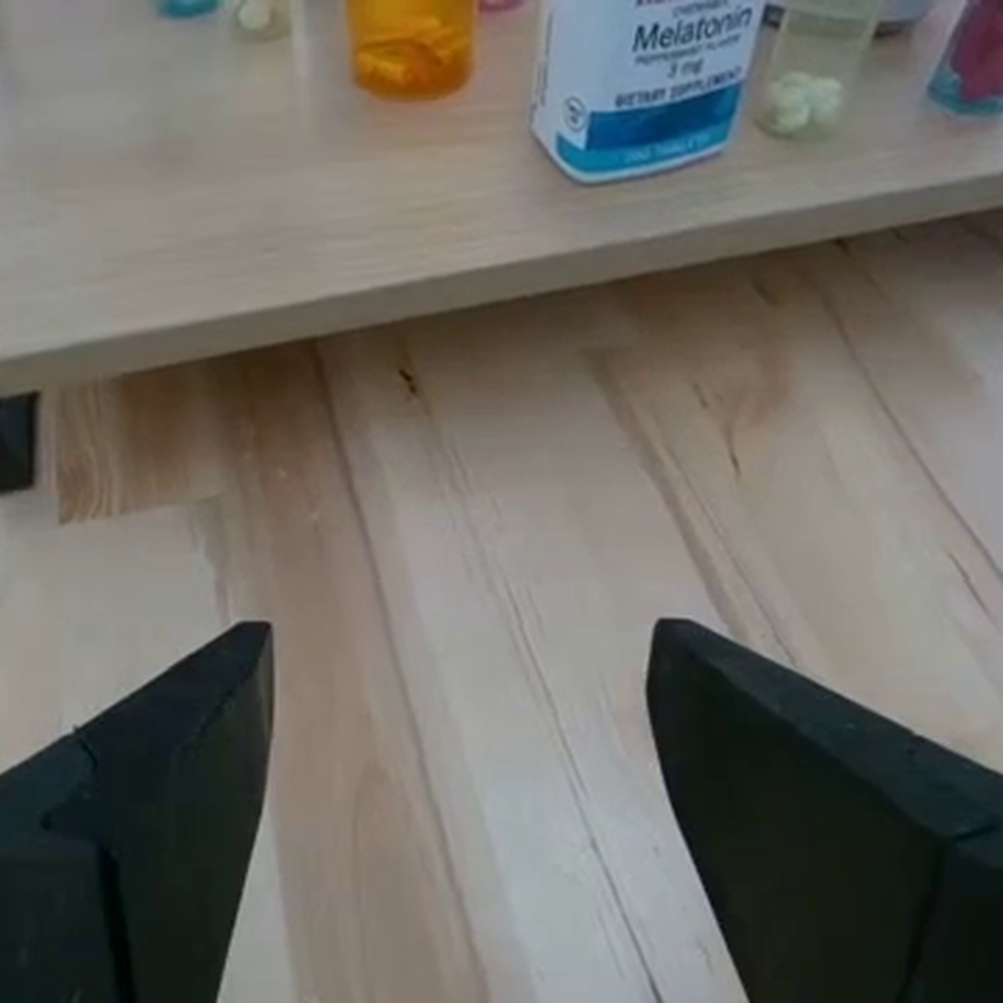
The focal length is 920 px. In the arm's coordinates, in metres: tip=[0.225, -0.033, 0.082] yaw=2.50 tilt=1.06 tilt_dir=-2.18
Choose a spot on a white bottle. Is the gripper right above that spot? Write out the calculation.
White bottle: at (647, 87)
Spot straight below the gripper: (473, 903)
Gap right in the image ~ 0.050 m
Gap up in the image ~ 0.166 m
Image right, in the arm's axes = (cos(yaw), sin(yaw)) = (cos(2.50), sin(2.50)) = (-0.801, 0.598)
Image up, in the arm's axes = (-sin(yaw), cos(yaw)) = (-0.598, -0.801)
Move = gap right * image right + gap up * image up = 0.050 * (-0.801, 0.598) + 0.166 * (-0.598, -0.801) = (-0.139, -0.103) m
Goal = tip + move = (0.225, -0.033) + (-0.139, -0.103) = (0.086, -0.136) m
Distance to move = sqrt((-0.139)**2 + (-0.103)**2) = 0.173 m
Lined up (within 0.02 m)? 0.173 >= 0.02, so no
